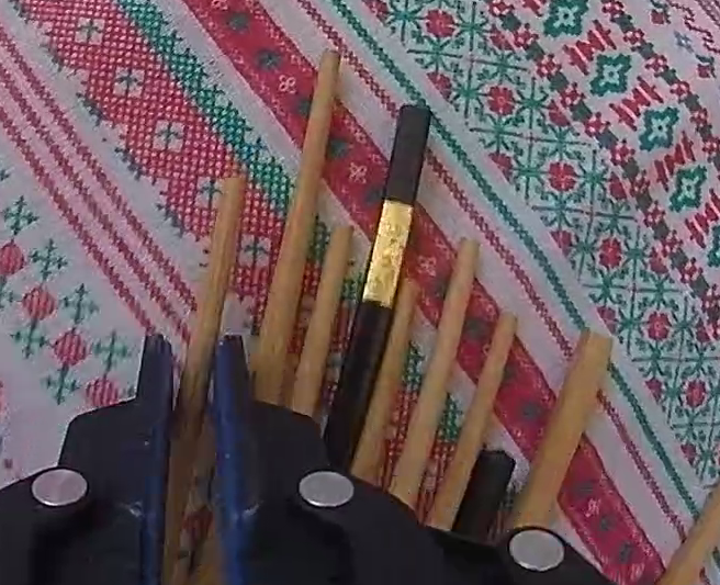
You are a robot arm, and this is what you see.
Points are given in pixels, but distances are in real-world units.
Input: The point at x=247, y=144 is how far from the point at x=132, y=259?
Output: 3.3 cm
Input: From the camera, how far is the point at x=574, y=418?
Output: 14.0 cm
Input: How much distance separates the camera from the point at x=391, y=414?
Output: 13.7 cm
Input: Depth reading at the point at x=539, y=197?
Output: 14.7 cm
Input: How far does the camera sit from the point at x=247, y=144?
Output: 13.3 cm
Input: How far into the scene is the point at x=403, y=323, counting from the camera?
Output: 13.6 cm
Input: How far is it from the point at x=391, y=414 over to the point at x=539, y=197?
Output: 5.7 cm
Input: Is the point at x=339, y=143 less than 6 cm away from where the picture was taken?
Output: no
